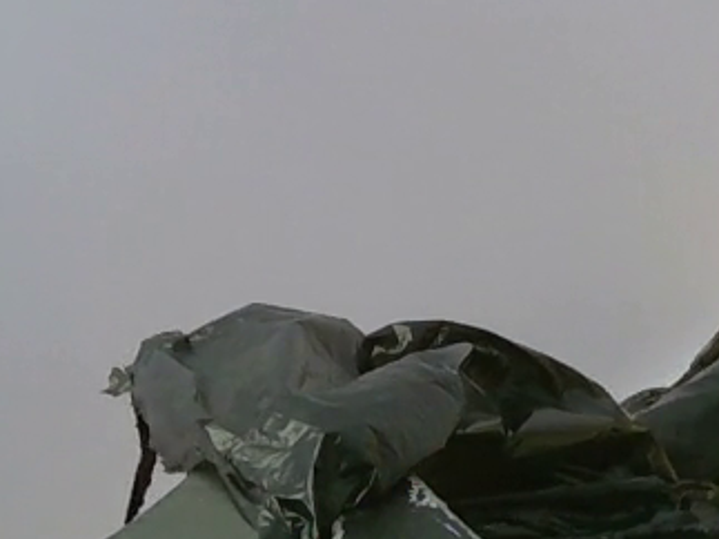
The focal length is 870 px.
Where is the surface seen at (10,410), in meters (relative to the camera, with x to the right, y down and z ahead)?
(-0.247, 0.100, 0.617)

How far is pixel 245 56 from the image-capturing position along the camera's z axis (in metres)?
0.577

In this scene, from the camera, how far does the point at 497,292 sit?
27.95 inches

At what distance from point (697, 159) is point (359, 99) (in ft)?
1.012

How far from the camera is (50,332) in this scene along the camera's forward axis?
605mm

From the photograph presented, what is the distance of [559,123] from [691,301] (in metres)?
0.228

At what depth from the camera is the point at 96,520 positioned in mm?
671

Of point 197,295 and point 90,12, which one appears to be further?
point 197,295

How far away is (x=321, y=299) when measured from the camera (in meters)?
0.663

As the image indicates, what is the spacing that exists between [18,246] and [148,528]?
0.537 meters

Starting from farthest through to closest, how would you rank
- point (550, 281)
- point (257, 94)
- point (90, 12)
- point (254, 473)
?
point (550, 281), point (257, 94), point (90, 12), point (254, 473)

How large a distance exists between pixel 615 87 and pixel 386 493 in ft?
2.097

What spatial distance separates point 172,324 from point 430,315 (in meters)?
0.203

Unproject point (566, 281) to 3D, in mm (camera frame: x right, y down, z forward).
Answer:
(174, 10, 727)

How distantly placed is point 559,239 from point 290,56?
273 millimetres

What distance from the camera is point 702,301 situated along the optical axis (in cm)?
78.2

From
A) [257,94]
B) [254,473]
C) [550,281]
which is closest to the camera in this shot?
[254,473]

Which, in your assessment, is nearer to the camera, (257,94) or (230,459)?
(230,459)

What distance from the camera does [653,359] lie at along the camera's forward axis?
78.8 centimetres

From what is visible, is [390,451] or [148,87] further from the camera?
[148,87]

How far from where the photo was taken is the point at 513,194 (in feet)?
2.237

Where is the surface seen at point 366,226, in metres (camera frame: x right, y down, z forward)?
(0.005, -0.033, 0.652)

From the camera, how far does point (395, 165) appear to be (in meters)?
0.641
